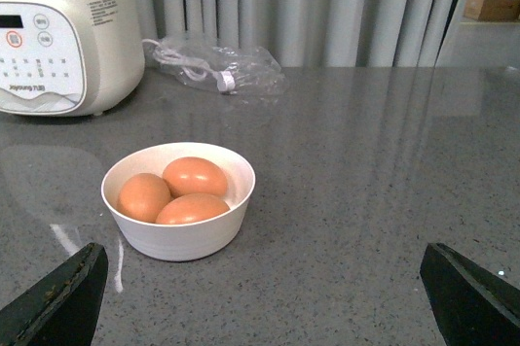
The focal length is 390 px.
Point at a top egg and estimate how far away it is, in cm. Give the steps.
Location: (191, 174)
Opposite edges: (163, 177), (225, 175)
Apparent size = sqrt((225 - 163)^2 + (177 - 175)^2) = 62 px
Physical size ≈ 5.1 cm
Depth = focal length * physical size / apparent size = 390 * 5.1 / 62 = 32.1 cm
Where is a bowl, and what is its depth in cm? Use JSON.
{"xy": [184, 242], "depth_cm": 26.5}
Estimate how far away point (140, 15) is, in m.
0.668
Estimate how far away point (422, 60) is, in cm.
72.7
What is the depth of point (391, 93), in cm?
58.7
